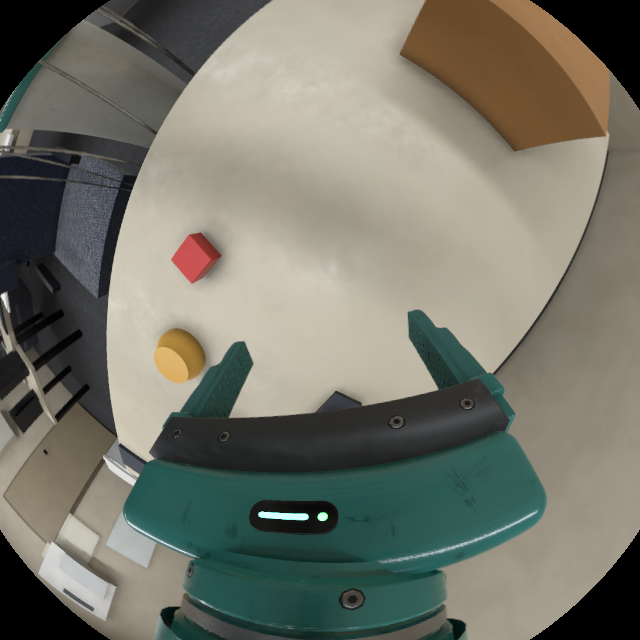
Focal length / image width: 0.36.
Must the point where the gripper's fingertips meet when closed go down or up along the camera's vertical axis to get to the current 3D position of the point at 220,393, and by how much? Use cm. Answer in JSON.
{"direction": "down", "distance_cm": 2.6}

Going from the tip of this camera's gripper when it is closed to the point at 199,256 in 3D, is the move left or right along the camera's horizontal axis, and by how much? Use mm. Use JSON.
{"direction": "left", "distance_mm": 195}

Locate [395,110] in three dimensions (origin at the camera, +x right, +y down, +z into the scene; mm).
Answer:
(121, -336, 247)

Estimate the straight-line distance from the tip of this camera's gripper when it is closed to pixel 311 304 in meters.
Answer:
0.243

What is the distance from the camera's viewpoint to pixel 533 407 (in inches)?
36.00

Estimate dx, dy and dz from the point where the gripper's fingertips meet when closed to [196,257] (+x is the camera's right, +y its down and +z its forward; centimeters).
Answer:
(-20.1, -11.3, 17.1)

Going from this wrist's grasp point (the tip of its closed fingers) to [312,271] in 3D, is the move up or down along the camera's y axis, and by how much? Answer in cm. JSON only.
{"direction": "up", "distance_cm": 9.2}

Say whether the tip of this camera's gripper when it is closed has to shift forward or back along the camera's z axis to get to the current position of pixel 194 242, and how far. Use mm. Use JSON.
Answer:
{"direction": "forward", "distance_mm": 161}

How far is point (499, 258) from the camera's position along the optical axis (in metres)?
0.336

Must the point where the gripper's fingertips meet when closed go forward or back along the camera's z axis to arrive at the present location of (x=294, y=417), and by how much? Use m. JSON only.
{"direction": "back", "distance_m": 0.088}

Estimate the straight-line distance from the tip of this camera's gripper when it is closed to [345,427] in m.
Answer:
0.097

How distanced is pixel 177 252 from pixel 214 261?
0.222ft

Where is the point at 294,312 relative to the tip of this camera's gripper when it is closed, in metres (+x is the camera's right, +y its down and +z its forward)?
(-0.048, -0.026, 0.247)

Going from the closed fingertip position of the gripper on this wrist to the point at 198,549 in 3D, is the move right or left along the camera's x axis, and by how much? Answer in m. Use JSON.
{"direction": "left", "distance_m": 0.030}

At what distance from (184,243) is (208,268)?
0.061 metres

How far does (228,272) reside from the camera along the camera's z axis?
37.3 centimetres

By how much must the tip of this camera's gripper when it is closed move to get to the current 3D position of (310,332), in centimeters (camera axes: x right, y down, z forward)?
(-2.1, 0.9, 26.1)

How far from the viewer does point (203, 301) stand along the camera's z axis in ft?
1.301

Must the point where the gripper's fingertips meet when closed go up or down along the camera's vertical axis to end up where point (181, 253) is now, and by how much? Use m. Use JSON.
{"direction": "up", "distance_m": 0.122}

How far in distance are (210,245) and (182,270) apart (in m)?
0.063
